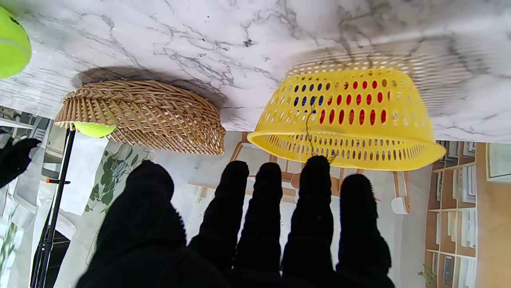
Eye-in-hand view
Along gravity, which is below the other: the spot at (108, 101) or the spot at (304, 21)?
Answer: spot at (304, 21)
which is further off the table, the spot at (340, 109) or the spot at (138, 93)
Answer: spot at (340, 109)
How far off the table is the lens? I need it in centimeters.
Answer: 11.3
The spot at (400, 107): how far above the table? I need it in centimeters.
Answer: 4.3
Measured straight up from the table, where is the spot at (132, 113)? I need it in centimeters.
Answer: 5.2
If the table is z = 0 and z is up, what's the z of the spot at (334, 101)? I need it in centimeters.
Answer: 4.0
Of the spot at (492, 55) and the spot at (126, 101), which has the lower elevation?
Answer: spot at (492, 55)
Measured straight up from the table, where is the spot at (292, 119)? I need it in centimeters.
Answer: 5.7
